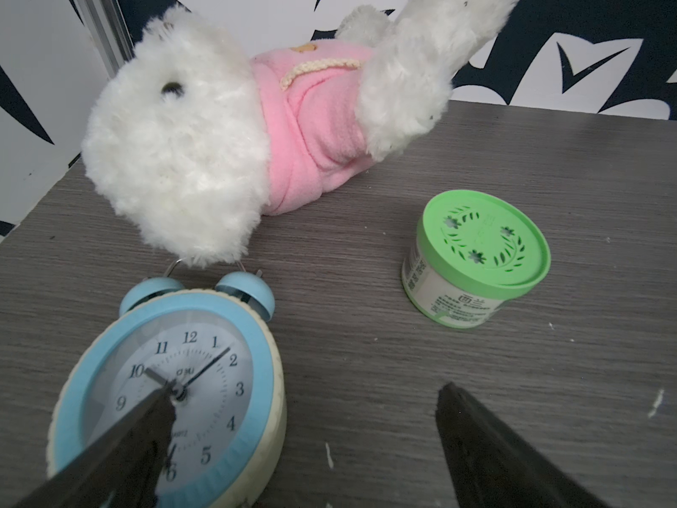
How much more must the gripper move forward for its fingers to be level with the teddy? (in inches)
3 in

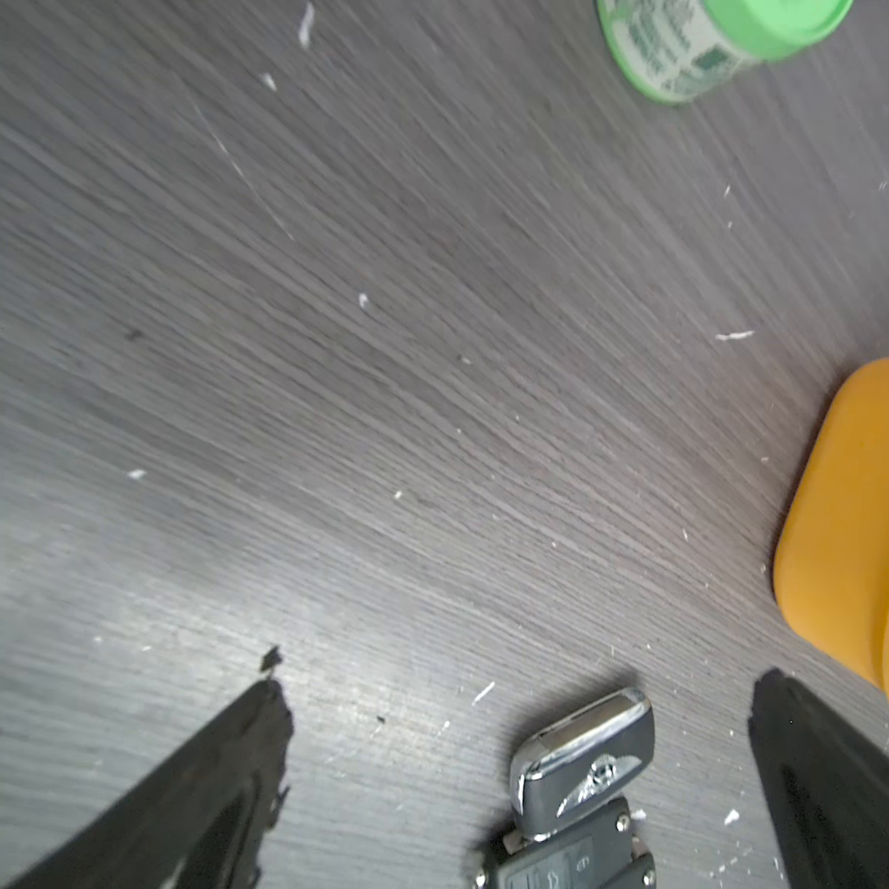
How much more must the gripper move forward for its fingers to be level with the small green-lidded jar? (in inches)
5 in

